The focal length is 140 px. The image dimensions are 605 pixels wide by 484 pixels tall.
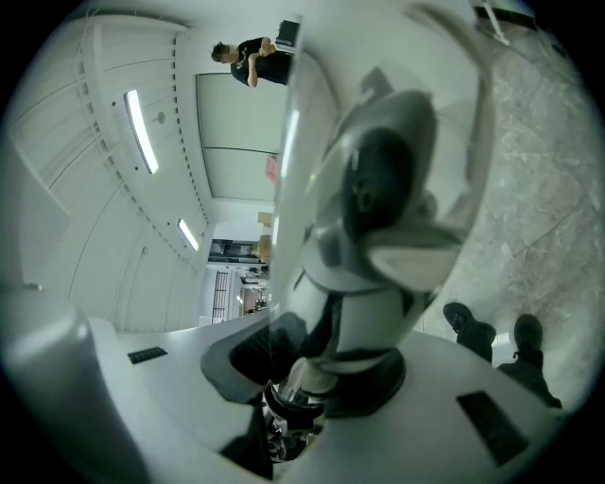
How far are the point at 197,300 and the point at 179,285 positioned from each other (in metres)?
1.140

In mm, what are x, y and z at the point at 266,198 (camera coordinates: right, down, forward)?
(-1237, -1444, 4553)

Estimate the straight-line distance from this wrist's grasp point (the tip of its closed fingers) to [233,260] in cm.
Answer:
761.9

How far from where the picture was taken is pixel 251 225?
5.446m

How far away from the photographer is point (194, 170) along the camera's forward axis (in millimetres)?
3006

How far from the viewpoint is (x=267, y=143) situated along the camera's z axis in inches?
118.39

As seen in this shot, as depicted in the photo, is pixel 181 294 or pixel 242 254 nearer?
pixel 181 294

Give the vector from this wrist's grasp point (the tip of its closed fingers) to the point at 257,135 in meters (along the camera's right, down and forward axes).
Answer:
(-1.058, -2.517, 2.694)

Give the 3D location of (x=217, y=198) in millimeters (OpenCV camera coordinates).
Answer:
(-2807, -1431, 4191)

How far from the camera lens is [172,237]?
2.514 m

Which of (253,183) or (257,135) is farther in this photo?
(253,183)

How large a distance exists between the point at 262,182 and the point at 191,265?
3168 millimetres

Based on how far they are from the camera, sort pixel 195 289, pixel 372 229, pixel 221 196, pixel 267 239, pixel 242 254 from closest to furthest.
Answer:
pixel 372 229 → pixel 195 289 → pixel 221 196 → pixel 267 239 → pixel 242 254

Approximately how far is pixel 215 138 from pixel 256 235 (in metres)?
4.095

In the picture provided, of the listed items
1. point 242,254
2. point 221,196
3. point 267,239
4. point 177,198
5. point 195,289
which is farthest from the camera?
point 242,254

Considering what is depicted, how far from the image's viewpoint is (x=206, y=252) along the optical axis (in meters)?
4.313

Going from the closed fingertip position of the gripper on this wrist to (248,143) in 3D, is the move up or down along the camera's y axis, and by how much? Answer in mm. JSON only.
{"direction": "up", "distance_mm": 2419}

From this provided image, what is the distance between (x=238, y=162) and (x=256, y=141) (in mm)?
774

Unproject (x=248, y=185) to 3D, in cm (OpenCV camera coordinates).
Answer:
(-168.1, -169.9, 403.4)

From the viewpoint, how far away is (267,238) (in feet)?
18.701

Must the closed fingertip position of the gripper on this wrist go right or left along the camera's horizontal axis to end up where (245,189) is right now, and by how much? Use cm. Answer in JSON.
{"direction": "left", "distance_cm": 179.8}

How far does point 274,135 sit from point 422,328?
3.956 metres

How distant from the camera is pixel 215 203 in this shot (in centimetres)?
420.5

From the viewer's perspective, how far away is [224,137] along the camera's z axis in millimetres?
2674

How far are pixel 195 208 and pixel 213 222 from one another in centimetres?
139.7

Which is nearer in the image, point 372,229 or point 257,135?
point 372,229

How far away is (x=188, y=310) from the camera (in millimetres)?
3050
